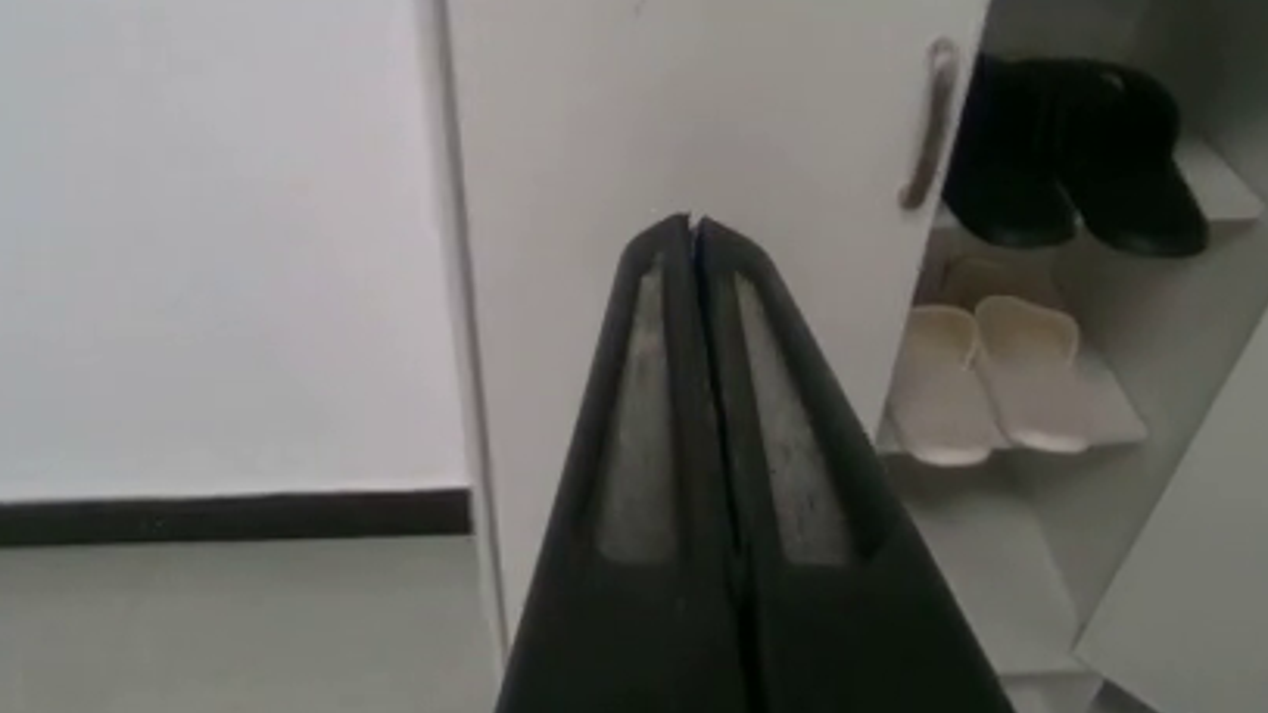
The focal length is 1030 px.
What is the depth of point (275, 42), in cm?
78.6
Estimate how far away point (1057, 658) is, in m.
0.915
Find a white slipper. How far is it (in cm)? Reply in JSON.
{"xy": [1026, 359], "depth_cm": 86.0}
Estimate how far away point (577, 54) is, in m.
0.481
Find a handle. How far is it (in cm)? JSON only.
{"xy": [914, 200], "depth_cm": 54.9}
